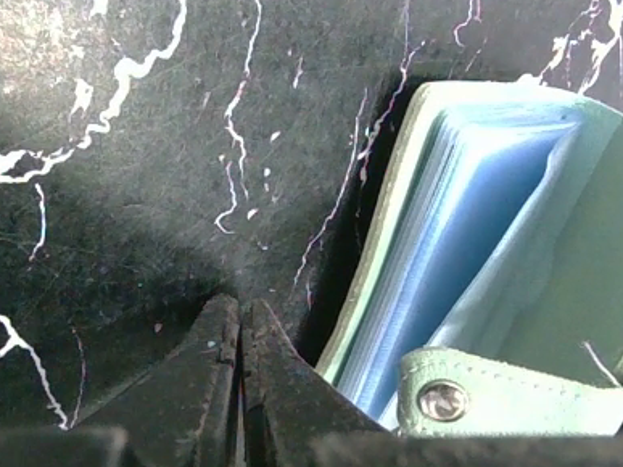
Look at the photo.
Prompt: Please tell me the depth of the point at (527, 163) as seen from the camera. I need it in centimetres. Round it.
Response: 18

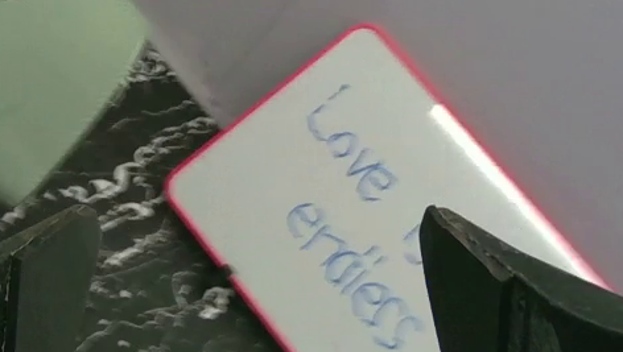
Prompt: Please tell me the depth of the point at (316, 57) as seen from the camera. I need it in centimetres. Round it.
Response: 65

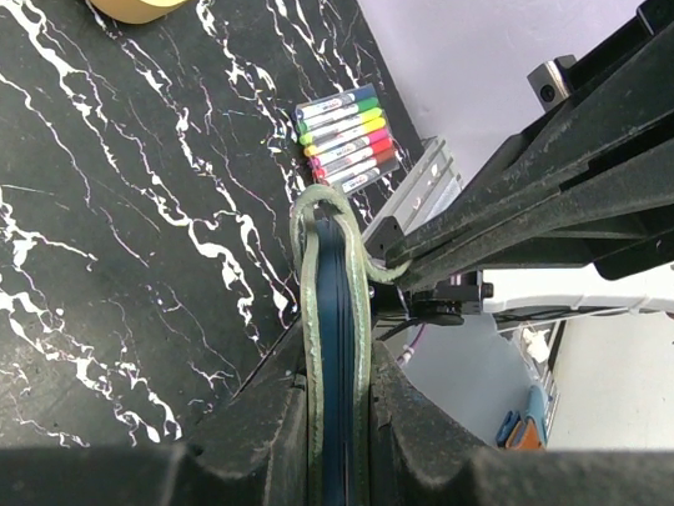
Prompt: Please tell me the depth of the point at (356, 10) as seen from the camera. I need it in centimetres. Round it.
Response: 66

